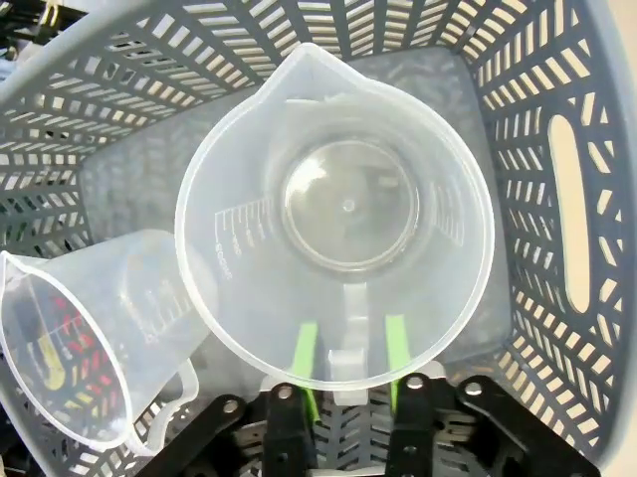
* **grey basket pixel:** column 557, row 199
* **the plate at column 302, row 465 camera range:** Can't see any plate.
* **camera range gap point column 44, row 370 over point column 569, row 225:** 21 millimeters.
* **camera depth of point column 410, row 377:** 106 millimeters.
